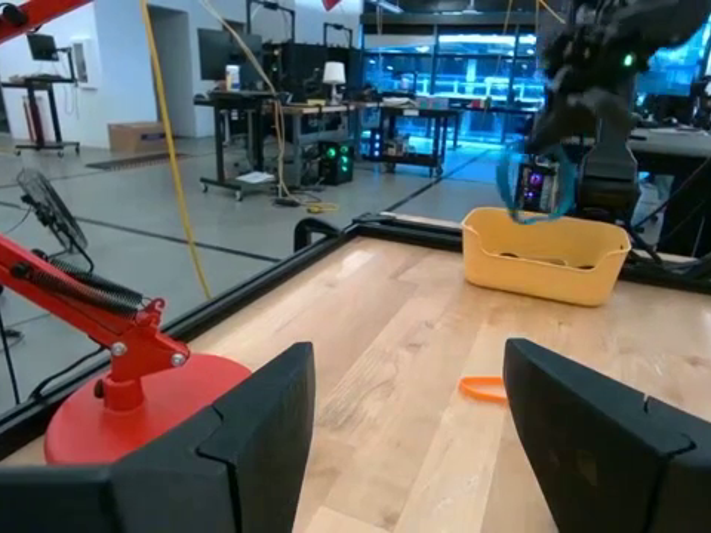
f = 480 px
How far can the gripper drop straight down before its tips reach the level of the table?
roughly 188 mm
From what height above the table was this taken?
roughly 246 mm
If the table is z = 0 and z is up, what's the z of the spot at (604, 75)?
roughly 261 mm
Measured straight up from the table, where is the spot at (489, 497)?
roughly 0 mm
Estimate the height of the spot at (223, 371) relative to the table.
roughly 27 mm
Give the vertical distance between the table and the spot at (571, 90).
roughly 245 mm
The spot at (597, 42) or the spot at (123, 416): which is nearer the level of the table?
the spot at (123, 416)
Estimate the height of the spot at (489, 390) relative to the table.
roughly 0 mm
